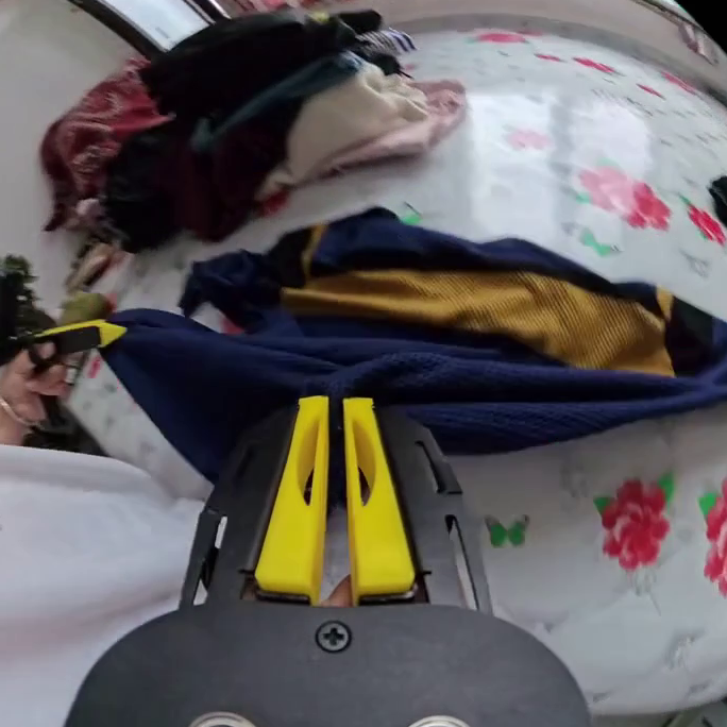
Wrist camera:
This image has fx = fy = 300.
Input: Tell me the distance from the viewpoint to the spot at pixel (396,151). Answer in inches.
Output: ~19.5 in
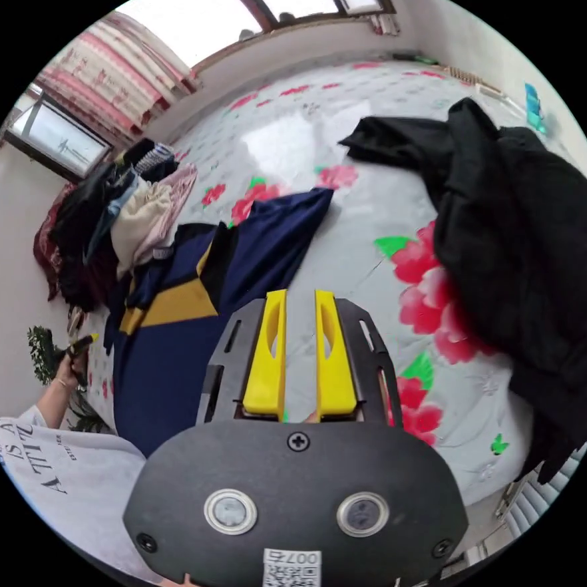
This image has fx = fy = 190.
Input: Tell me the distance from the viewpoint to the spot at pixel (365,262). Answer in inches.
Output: ~11.6 in
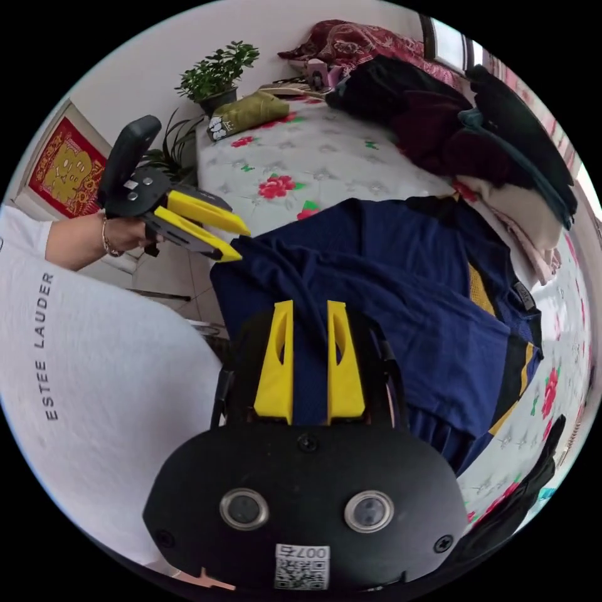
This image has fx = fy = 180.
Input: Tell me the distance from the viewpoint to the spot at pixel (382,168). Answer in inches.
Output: ~13.6 in
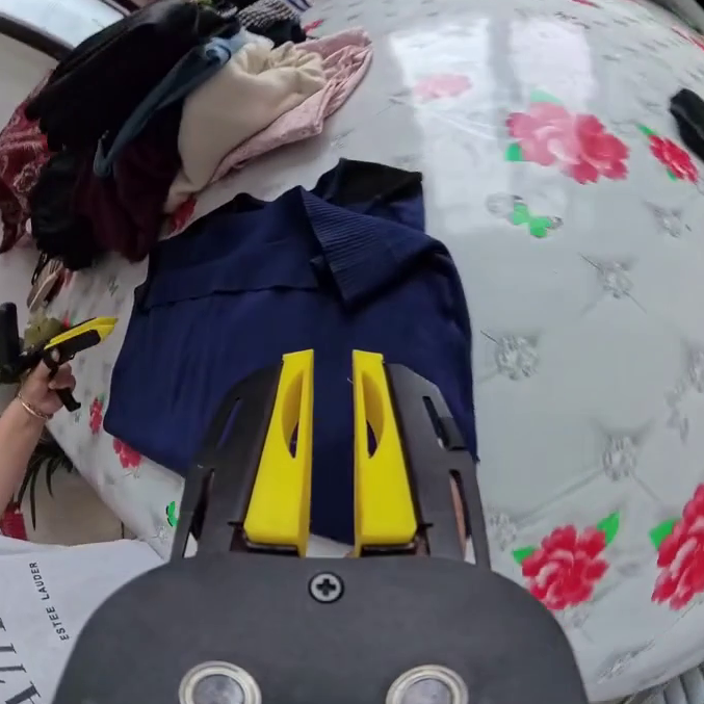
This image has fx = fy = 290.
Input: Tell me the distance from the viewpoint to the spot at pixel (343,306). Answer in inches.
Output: ~12.3 in
